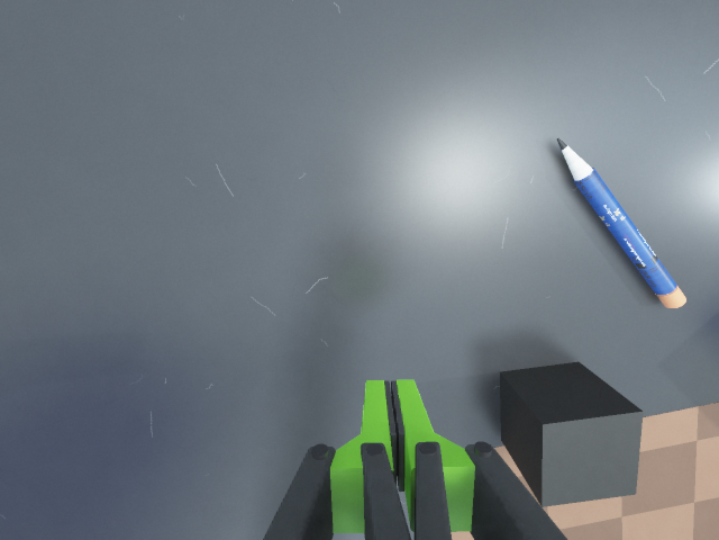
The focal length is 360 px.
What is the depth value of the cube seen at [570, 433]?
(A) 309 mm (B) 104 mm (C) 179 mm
(C)
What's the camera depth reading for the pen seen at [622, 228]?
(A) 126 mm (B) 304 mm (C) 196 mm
(C)
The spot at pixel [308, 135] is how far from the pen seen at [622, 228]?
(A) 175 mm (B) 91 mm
(A)
